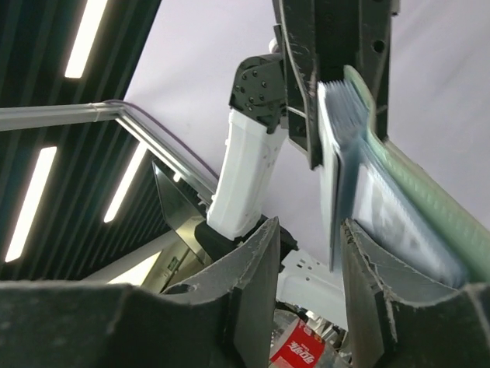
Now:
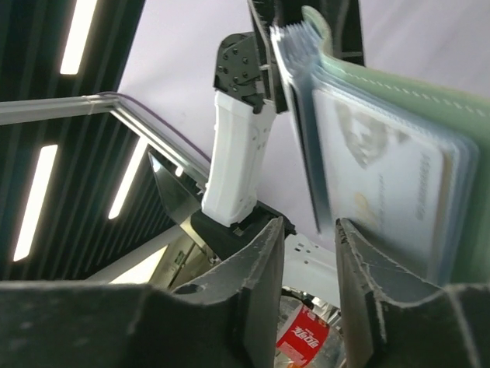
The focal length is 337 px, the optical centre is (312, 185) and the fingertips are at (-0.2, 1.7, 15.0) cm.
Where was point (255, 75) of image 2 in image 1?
[273, 98]
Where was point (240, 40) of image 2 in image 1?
[260, 63]
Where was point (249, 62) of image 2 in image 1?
[268, 86]
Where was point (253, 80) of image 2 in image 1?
[270, 103]
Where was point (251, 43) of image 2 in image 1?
[273, 69]
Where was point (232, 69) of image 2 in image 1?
[249, 90]
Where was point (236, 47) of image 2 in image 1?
[256, 69]
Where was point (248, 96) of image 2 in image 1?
[263, 117]
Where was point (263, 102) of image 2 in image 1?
[278, 124]
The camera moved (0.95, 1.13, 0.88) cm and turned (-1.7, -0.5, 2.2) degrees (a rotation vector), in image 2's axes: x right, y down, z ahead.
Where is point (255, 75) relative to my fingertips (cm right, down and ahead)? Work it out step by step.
In image 1: (273, 98)
Lens distortion: too large to triangulate
Estimated depth ≈ 32.8 cm
Right of the camera = (x − centre x) × depth ÷ focal length = (255 − 312) × 32.8 ÷ 337 = -5.5 cm
Down from the camera = (y − centre y) × depth ÷ focal length = (75 − 185) × 32.8 ÷ 337 = -10.7 cm
From the fingertips = (right, down, depth) − fingertips = (-5.5, -10.7, 32.8) − (-0.2, 1.7, 15.0) = (-5.3, -12.4, 17.8) cm
Between the fingers? no
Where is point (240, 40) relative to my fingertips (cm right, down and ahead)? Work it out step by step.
In image 1: (260, 63)
Lens distortion: too large to triangulate
Estimated depth ≈ 32.1 cm
Right of the camera ≈ -7.0 cm
Down from the camera ≈ -13.9 cm
From the fingertips = (right, down, depth) − fingertips = (-7.0, -13.9, 32.1) − (-0.2, 1.7, 15.0) = (-6.8, -15.6, 17.1) cm
Between the fingers? no
